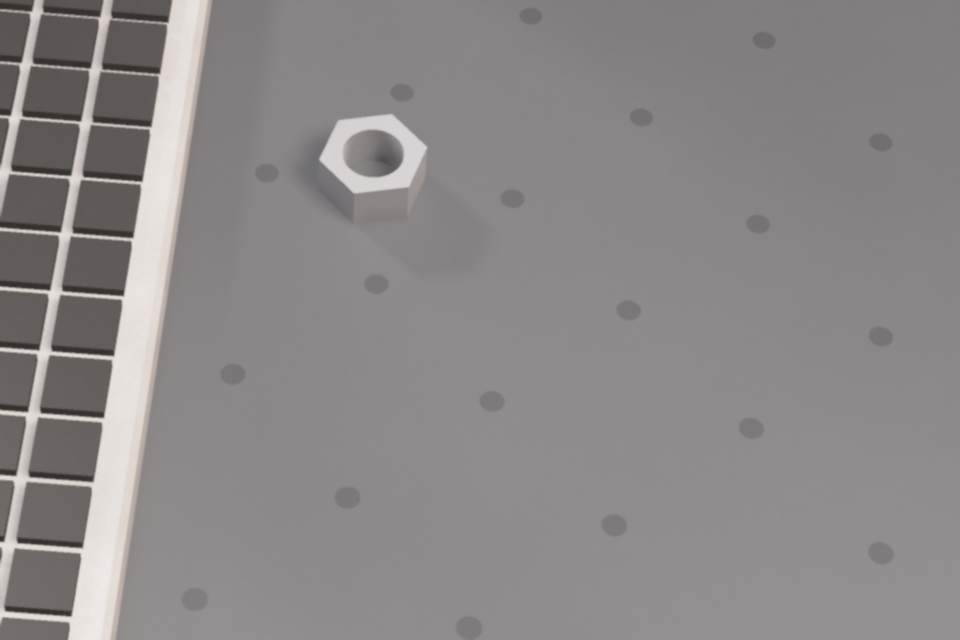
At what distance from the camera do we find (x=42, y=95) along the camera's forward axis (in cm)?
74.4

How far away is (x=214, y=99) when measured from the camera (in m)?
0.769

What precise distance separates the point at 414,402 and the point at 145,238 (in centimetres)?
8.3

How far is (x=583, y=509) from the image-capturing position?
2.287ft

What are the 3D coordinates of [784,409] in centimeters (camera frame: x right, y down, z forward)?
(8.0, 2.3, 71.9)

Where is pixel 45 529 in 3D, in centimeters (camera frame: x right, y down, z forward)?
(-10.5, 5.1, 66.4)

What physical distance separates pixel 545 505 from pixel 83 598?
12.0cm

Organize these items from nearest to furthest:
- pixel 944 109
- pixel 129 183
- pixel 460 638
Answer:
pixel 460 638, pixel 129 183, pixel 944 109

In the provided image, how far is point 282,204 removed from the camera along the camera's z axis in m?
0.749

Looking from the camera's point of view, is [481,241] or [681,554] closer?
[681,554]

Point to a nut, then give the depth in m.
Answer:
[378,147], 0.755 m

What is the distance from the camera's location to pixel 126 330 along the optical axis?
704 millimetres

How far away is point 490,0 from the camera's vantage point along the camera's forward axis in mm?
797

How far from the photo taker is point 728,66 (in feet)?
2.584

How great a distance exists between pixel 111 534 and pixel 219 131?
0.142 m

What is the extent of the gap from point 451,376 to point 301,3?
0.447 feet

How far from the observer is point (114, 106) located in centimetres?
74.3
